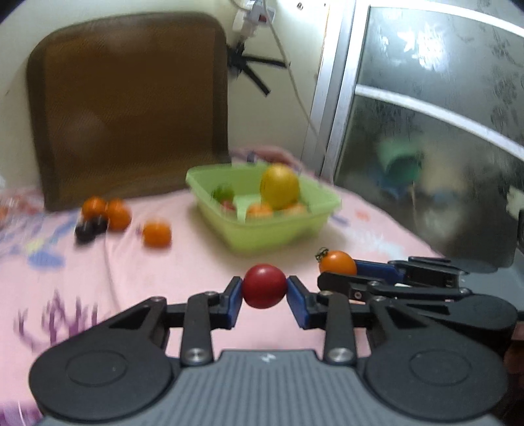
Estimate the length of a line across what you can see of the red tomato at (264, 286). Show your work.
Real size ≈ 2.7 cm
Opposite edges: (264, 263), (264, 308)
Size in pixels = 308 - 263 = 45 px
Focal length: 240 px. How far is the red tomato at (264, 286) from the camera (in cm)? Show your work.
Distance = focal length · real size / size in pixels = 240 · 2.7 / 45 = 14.4 cm
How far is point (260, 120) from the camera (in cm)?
52.8
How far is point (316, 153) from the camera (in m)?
0.642
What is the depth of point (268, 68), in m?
0.468
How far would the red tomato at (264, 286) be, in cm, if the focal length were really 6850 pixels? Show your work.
Distance = focal length · real size / size in pixels = 6850 · 2.7 / 45 = 411.0 cm
